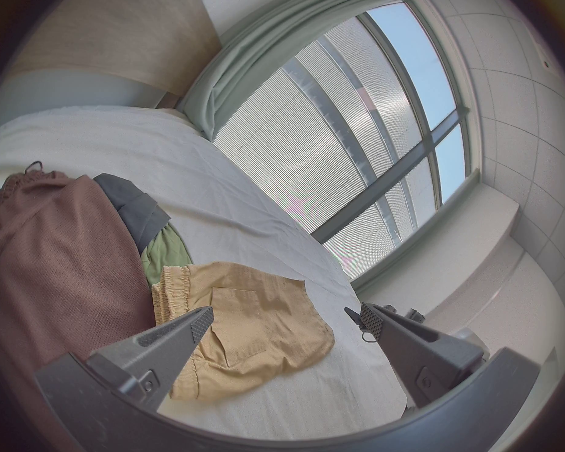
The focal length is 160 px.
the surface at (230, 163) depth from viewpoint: 91.8 cm.
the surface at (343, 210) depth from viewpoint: 150.5 cm.
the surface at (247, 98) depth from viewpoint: 79.5 cm.
